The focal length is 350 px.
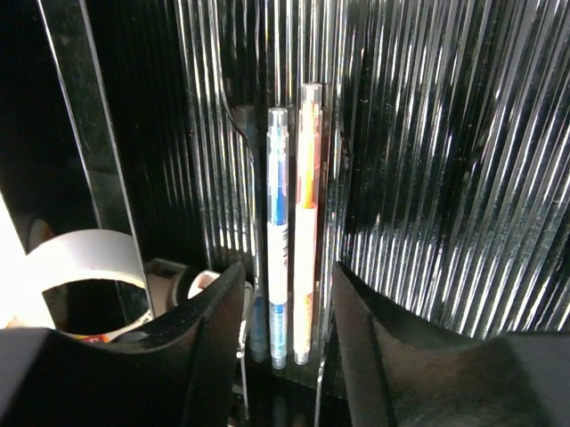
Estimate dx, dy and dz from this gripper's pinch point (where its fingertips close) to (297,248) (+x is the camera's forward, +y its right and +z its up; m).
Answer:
(0.019, 0.004, 0.004)

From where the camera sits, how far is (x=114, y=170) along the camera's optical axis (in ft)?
0.68

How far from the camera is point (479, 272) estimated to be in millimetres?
145

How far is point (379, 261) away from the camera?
160 millimetres

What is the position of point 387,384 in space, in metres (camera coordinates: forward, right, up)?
(0.066, 0.018, -0.032)

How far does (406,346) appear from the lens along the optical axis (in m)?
0.06

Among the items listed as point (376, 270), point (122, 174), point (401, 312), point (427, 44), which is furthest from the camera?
point (376, 270)

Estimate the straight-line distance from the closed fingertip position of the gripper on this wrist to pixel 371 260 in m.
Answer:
0.04

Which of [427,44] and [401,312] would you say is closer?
[401,312]

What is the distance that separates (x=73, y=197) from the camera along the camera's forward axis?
8.38 inches

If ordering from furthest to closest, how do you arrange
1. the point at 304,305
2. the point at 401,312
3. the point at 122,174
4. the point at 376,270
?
the point at 304,305 → the point at 376,270 → the point at 122,174 → the point at 401,312

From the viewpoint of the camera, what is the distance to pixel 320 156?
148 mm

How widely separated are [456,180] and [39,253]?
0.690 feet

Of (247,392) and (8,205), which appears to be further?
(247,392)

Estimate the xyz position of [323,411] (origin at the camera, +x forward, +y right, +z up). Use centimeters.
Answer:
(21.1, 1.9, -11.7)

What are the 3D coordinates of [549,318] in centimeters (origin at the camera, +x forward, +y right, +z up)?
(14.2, 10.6, -4.1)

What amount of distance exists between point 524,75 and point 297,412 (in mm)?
209

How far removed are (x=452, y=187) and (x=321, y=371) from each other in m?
0.12

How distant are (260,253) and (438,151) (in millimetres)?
99

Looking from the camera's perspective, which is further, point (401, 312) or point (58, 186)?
point (58, 186)

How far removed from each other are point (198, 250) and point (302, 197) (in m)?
0.08

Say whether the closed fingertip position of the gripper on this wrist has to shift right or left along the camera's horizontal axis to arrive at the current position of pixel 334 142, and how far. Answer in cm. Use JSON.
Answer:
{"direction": "right", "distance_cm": 1.9}

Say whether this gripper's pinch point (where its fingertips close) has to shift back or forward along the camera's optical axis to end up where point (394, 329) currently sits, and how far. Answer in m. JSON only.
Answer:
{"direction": "back", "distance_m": 0.071}

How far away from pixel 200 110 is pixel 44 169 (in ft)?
0.34

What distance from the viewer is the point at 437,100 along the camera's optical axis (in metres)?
0.12

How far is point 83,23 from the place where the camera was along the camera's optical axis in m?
0.17

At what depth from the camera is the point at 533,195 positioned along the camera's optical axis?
0.411ft
